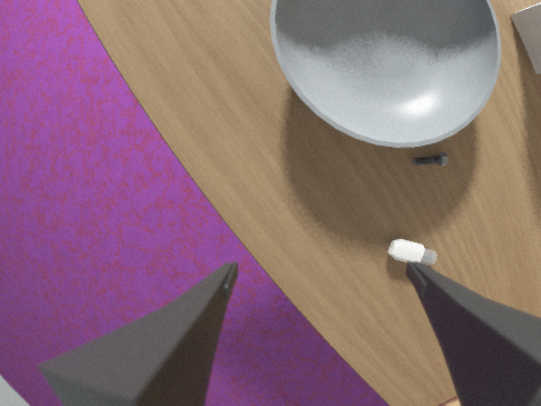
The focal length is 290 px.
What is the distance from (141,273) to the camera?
1172 millimetres

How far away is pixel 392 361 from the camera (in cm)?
26.6

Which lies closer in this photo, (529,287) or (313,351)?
(529,287)

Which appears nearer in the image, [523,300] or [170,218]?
[523,300]

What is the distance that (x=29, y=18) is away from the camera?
87.6 cm

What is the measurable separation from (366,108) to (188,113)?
0.131m

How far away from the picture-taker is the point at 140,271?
1169 mm

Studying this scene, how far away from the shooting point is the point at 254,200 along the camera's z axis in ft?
0.746

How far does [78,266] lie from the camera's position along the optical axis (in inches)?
48.13

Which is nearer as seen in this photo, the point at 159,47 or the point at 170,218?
the point at 159,47

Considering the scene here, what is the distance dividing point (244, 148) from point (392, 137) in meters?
0.107

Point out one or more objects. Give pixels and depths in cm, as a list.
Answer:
- bowl [389,64]: 18.1 cm
- plug [411,252]: 21.1 cm
- bolt [434,159]: 19.4 cm

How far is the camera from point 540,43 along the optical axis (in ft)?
0.447

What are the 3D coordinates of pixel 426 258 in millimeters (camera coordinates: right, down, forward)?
(127, 46, 213)

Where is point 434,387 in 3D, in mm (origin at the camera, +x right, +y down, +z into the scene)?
(201, 235, 277)

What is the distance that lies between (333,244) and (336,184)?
5.0cm

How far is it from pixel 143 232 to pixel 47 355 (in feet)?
5.450

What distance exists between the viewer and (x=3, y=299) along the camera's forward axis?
147.6cm
